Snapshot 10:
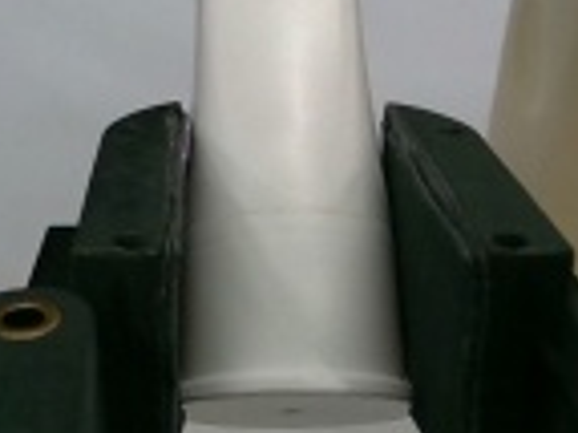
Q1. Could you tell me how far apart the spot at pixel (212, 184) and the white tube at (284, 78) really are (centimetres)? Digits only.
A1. 1.3

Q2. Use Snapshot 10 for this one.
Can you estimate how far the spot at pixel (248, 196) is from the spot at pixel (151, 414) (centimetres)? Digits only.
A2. 2.4

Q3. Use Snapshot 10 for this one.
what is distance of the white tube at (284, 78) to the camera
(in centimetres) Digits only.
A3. 8.8

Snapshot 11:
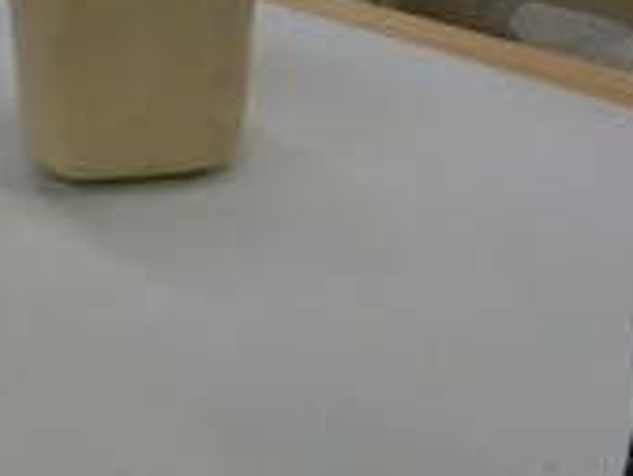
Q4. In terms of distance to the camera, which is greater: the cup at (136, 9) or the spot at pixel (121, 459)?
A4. cup at (136, 9)

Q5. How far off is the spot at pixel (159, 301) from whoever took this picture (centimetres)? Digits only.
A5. 24.8

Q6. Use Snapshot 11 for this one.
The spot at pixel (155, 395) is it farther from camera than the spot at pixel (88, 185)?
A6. No

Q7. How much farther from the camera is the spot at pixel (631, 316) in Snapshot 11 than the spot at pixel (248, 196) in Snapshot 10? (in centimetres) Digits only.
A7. 19.0

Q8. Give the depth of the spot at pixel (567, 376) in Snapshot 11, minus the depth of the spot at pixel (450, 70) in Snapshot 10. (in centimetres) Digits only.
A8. -10.5

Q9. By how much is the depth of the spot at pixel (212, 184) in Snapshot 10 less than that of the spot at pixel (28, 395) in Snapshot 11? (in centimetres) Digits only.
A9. 12.4

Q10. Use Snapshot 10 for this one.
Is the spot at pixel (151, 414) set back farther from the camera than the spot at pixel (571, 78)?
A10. No

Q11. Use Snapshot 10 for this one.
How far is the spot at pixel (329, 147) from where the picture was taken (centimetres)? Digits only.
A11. 8.5

